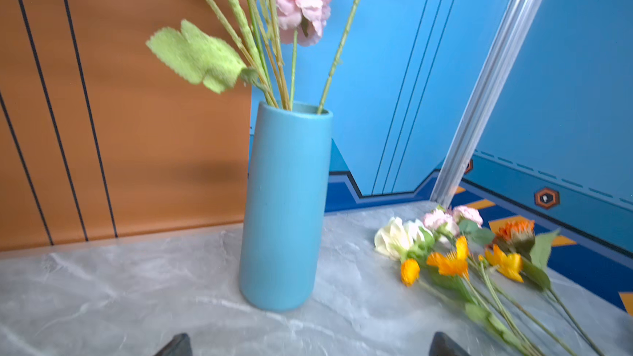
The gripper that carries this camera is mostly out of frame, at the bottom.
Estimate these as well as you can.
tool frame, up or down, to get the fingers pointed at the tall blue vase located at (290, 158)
Go up.
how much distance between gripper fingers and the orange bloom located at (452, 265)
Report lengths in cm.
Roughly 31.6cm.
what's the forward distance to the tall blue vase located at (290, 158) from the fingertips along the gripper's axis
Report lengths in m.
About 0.151m along the axis.
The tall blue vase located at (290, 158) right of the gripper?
no
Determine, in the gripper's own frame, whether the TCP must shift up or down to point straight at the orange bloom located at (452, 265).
It's down.
